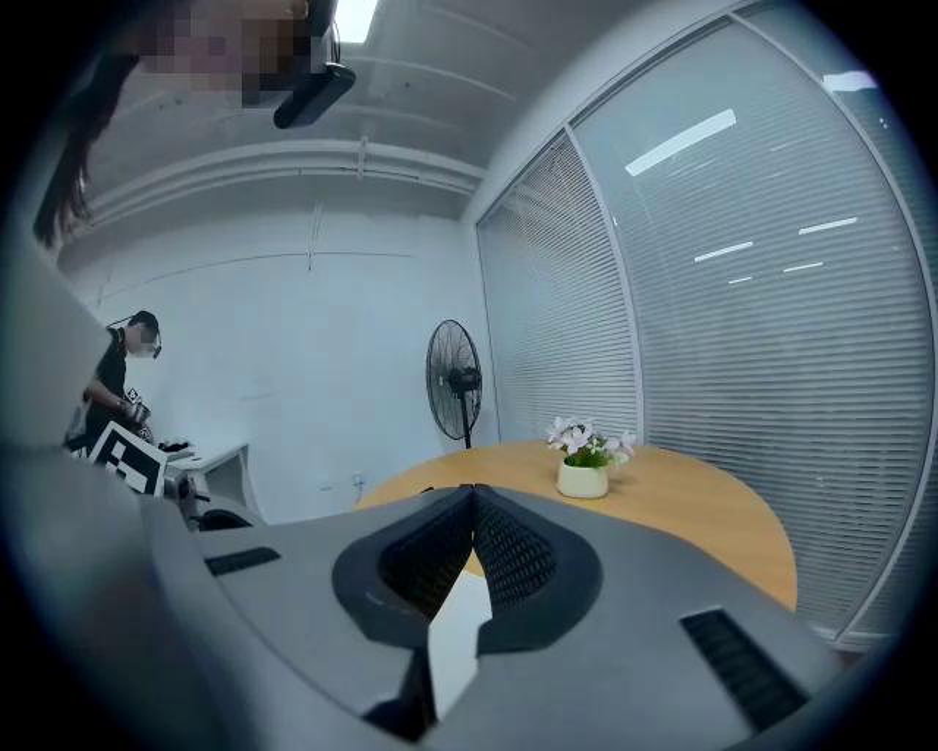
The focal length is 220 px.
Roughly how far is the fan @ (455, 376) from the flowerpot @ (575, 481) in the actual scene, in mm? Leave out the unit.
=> 1059
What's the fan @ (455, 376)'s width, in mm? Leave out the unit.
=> 376
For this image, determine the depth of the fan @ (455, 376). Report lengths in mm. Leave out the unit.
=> 1432
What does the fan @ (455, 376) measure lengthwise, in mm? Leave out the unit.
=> 806
